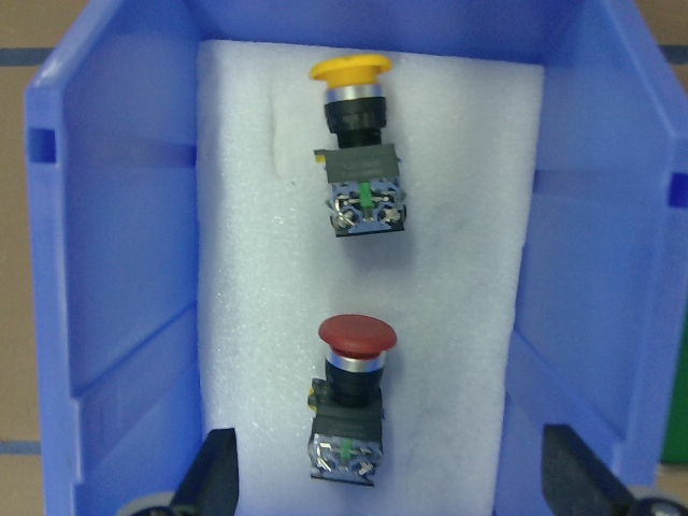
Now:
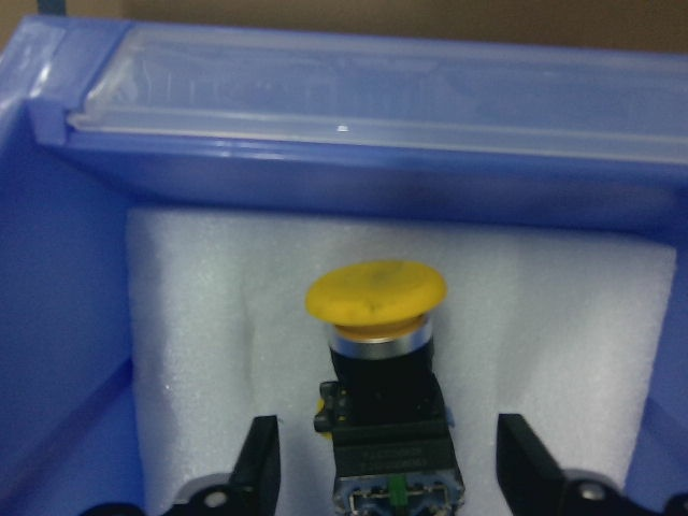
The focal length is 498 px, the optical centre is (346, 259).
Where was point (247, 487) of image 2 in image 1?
on the gripper
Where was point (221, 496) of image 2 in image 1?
on the gripper
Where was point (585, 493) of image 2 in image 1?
on the gripper
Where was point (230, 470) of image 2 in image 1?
on the gripper
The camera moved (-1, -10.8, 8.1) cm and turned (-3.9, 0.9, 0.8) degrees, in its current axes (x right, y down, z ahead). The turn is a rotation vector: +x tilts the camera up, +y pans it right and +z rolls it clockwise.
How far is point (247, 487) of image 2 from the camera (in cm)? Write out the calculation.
In image 1: it moves with the camera, so can't triangulate
Depth by eye: about 12.6 cm
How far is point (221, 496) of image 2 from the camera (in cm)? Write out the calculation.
In image 1: it moves with the camera, so can't triangulate
Depth by eye: about 11.6 cm
